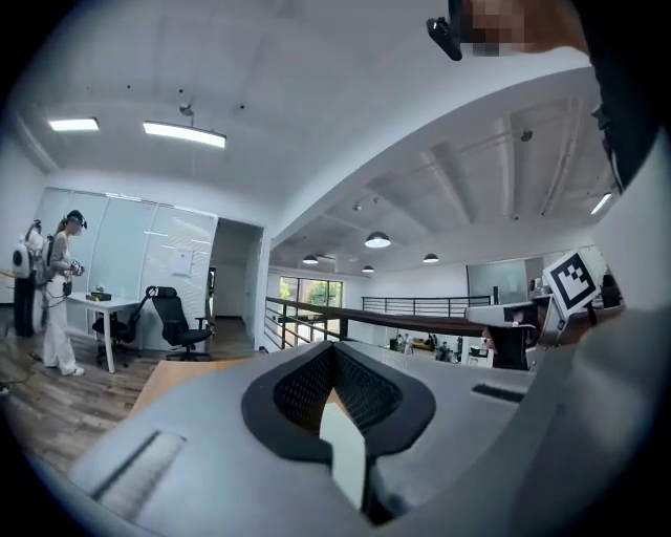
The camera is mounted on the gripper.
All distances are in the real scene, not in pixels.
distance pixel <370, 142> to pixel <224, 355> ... 3.5 m
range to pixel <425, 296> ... 6.2 m
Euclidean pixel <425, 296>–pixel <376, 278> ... 2.6 m
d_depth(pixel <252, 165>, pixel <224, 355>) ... 0.6 m
